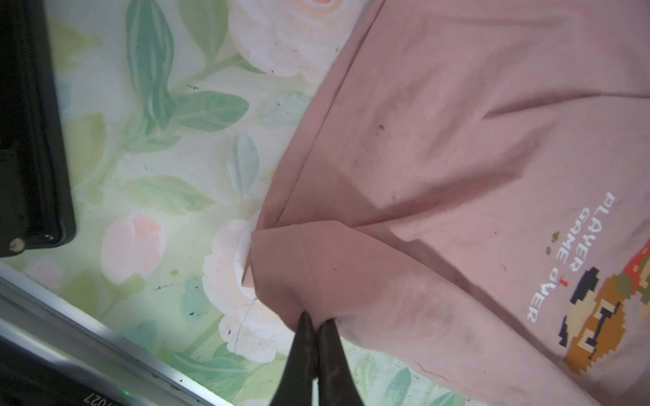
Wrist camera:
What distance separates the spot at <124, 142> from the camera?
Roughly 13.0 cm.
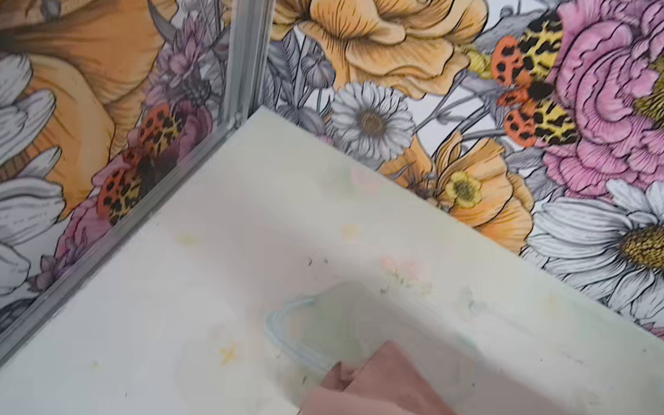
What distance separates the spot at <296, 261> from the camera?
Roughly 50.2 cm.
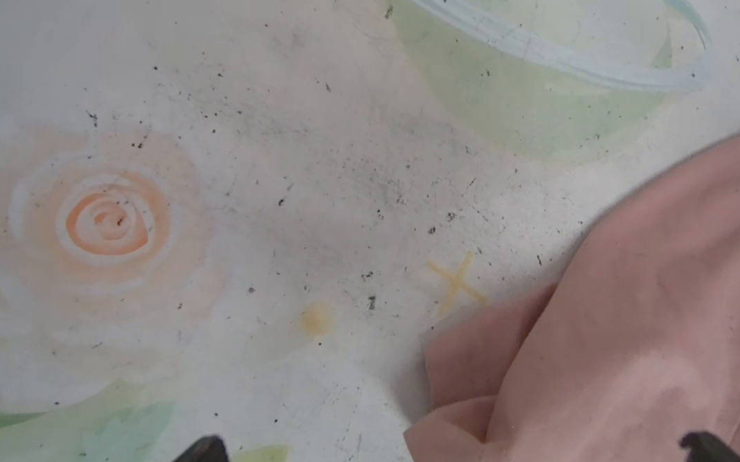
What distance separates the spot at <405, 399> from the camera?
Roughly 20.2 cm.
